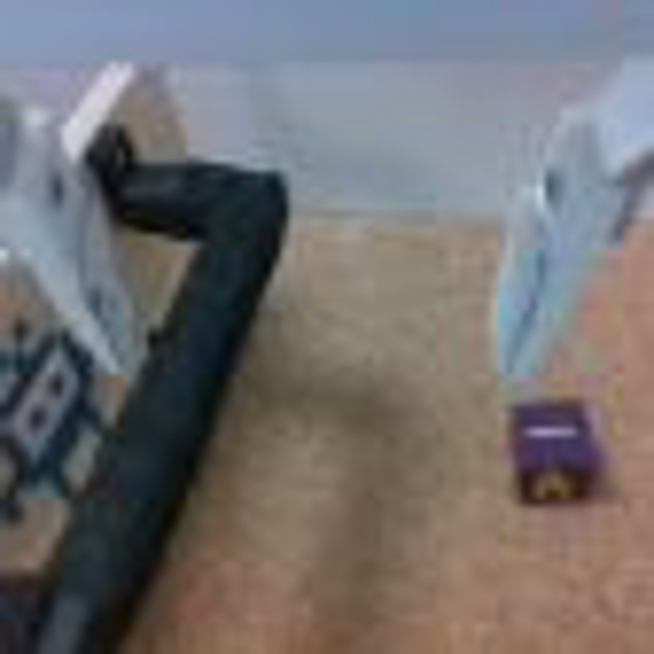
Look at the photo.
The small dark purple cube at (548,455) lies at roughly 14.9 inches from the camera.
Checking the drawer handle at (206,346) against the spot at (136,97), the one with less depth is the drawer handle at (206,346).
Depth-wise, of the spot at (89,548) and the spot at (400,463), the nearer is the spot at (89,548).
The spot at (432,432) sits 17.2 inches from the camera.
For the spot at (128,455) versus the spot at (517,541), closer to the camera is the spot at (128,455).
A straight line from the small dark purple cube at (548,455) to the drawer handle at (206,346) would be 7.1 inches long.
